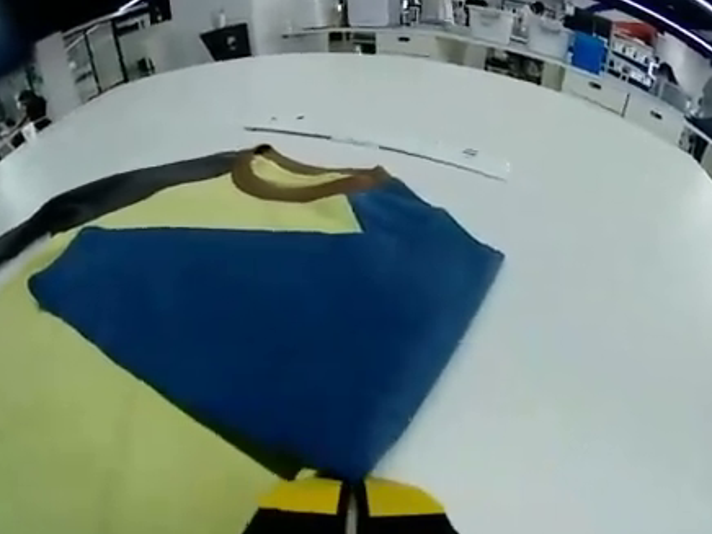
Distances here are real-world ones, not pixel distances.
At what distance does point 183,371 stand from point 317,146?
255mm

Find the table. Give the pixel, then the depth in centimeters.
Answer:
(621, 325), 16.0 centimeters

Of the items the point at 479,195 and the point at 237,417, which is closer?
the point at 237,417

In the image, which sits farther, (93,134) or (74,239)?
(93,134)

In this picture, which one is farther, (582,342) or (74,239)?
(74,239)

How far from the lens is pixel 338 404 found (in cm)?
12.8

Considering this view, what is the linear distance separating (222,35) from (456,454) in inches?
110.59

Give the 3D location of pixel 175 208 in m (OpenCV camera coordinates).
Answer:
(-0.145, -0.052, 0.250)

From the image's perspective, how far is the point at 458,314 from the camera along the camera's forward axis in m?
0.161

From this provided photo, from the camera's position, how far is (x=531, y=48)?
1601 mm

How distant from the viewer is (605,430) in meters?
0.116

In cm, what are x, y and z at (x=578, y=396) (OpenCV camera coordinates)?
(10.7, 5.7, 13.1)

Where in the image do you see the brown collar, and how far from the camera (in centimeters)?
(293, 178), 26.7 centimeters

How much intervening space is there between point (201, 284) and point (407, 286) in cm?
11.4

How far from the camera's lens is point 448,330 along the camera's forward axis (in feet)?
0.504

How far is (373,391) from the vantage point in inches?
5.20

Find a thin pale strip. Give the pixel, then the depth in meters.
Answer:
[374, 144], 0.325 meters

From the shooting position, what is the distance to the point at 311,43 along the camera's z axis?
2441 millimetres

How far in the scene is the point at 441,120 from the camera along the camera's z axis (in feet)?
1.272

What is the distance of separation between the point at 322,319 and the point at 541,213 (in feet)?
0.633
